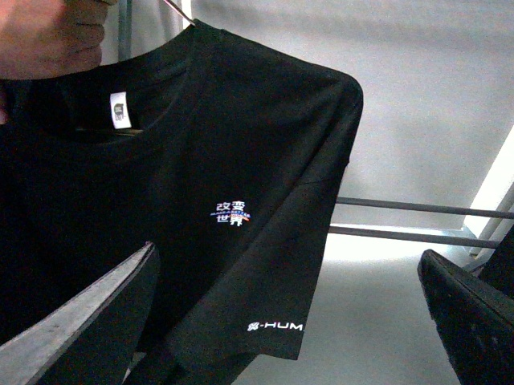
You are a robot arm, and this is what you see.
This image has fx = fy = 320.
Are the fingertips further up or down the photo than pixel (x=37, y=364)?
In the photo, the fingertips appear further up.
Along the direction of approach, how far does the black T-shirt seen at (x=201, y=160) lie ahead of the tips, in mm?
About 180 mm.
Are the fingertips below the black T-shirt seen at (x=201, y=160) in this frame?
Yes.
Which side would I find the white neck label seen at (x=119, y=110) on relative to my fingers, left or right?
From what I can see, left.
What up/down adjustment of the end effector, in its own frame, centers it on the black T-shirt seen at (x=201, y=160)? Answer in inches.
Go 1.8 in down.
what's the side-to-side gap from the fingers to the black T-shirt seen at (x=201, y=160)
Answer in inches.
Looks like 2.3 in left.
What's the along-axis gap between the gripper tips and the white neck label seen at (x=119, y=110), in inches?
7.5 in from the fingertips.
